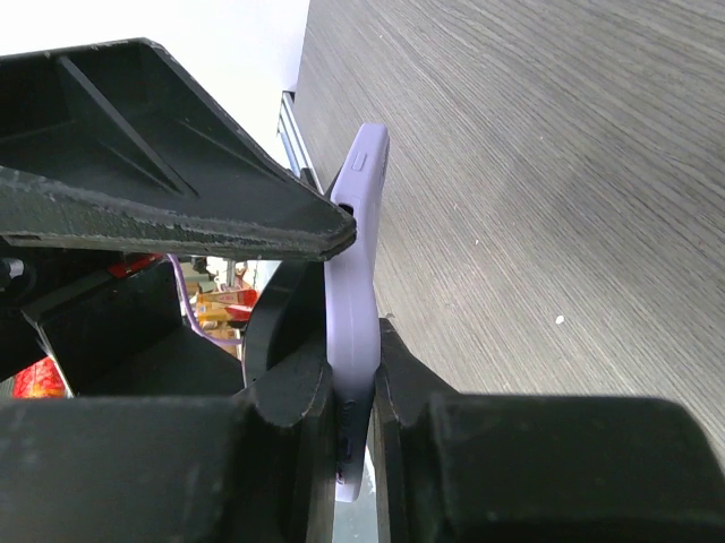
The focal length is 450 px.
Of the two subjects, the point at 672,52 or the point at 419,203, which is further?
the point at 419,203

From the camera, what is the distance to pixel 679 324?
0.564ft

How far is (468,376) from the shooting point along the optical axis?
302 mm

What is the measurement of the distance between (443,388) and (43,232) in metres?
0.088

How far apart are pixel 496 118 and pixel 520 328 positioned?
0.126 metres

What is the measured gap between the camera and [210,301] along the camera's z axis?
1.019 meters

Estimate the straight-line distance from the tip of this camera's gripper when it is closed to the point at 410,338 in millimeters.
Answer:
235

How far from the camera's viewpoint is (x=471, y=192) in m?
0.292

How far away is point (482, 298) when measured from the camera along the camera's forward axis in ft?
0.938

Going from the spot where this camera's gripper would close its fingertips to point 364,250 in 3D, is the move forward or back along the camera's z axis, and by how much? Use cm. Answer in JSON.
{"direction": "back", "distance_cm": 3.6}

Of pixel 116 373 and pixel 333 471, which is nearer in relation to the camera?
pixel 333 471

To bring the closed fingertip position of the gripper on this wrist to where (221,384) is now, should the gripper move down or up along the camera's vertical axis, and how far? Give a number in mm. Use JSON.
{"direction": "down", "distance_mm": 27}

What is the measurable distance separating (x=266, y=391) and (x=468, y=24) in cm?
28.8

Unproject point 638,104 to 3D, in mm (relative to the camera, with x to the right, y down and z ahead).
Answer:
(114, -70, 183)

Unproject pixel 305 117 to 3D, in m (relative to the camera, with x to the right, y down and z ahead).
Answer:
(-0.087, -0.227, 0.651)

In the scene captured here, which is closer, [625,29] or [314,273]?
[314,273]

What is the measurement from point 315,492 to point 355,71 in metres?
0.470

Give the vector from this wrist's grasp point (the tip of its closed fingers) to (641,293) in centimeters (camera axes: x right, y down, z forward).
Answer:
(12.0, -0.8, 3.6)

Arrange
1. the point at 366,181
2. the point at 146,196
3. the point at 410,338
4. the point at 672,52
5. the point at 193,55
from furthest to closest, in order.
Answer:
the point at 193,55 → the point at 410,338 → the point at 672,52 → the point at 366,181 → the point at 146,196

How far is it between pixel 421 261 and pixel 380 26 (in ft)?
0.745

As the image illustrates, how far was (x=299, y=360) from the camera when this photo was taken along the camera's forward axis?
0.327 ft

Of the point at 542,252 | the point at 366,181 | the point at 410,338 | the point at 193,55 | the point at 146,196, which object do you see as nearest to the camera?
the point at 146,196

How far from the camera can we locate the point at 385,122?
405 millimetres

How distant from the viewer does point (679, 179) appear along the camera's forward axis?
170 millimetres

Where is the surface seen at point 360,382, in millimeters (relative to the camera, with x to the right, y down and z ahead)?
(-1, 24, 95)

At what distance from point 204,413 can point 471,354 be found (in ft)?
0.927

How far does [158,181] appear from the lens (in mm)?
103
